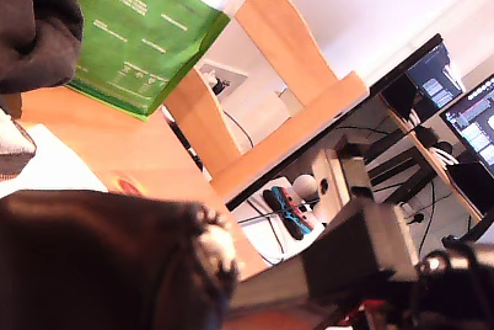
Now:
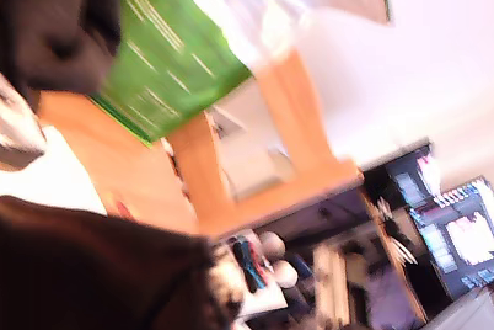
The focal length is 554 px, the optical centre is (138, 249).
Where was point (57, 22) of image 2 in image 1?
[10, 20]
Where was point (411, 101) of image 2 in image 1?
[415, 1]
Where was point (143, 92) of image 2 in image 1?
[122, 67]
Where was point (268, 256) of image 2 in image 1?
[307, 199]
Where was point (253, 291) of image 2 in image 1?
[300, 237]
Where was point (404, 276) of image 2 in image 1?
[450, 181]
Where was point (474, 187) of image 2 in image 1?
out of view
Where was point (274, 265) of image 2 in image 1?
[316, 206]
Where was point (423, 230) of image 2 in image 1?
[463, 131]
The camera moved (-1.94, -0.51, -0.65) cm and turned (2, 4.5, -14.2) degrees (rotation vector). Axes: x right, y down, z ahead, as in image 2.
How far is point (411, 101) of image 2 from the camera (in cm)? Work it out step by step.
Match in image 1: (415, 1)
Lens distortion: small
Without the rotation = (415, 1) rotated by (-2, -4.5, 14.2) degrees = (407, 99)
Shift in x = 407 - 411 = -4 px, too small to triangulate
Depth ≈ 196.3 cm
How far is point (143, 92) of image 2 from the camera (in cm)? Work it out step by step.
Match in image 1: (122, 67)
Lens distortion: small
Without the rotation = (122, 67) rotated by (-2, -4.5, 14.2) degrees = (122, 84)
Shift in x = 122 - 143 = -21 px
Pixels from centre = 122 - 138 = -16 px
Depth = (focal length × move right - pixels from centre × move ahead) / shift = (554 × (-1.94) - (-16) × (-0.65)) / (-21) = (-1074.76 - 10.4) / (-21) = -1085.16 / (-21) = 51.7 cm
